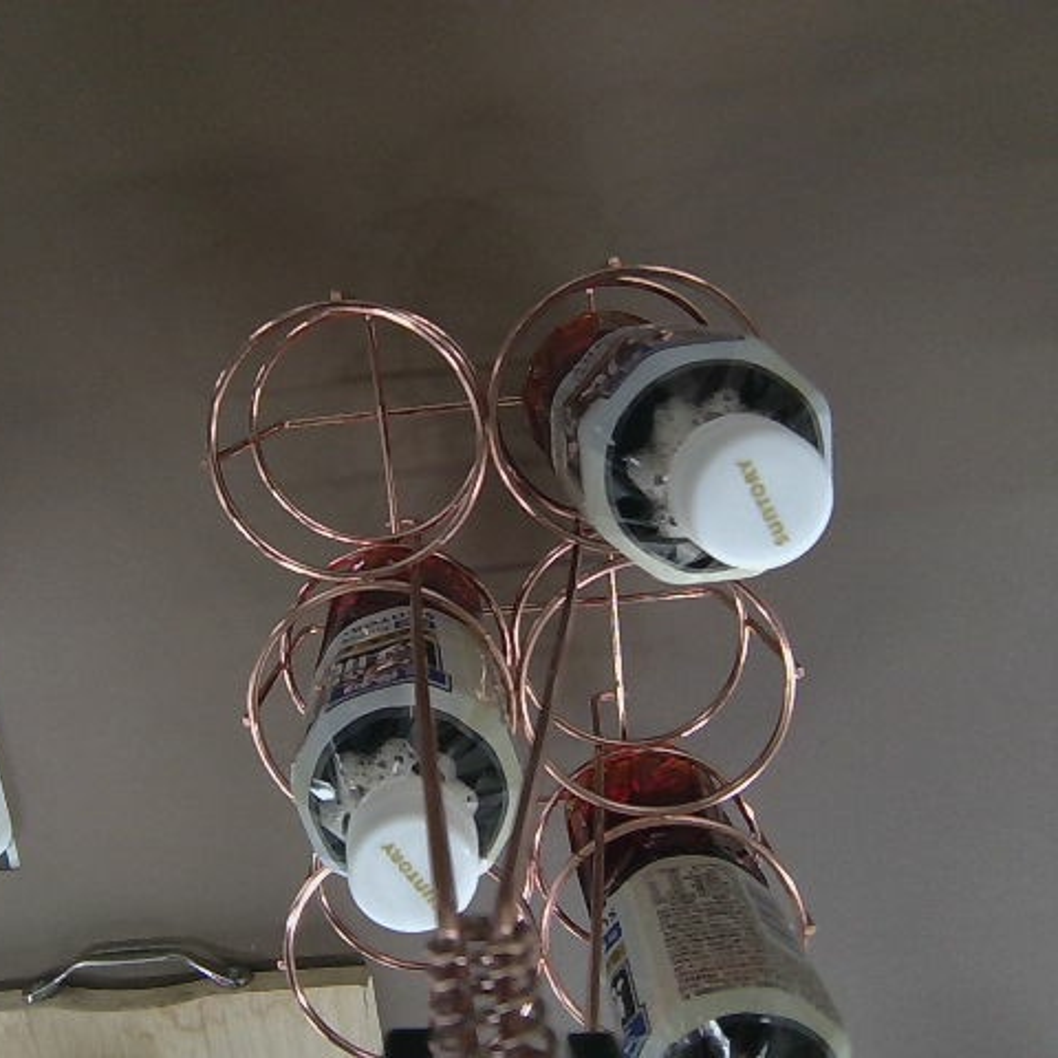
- the white cap @ [748, 483] aperture needed (cm): 3.8
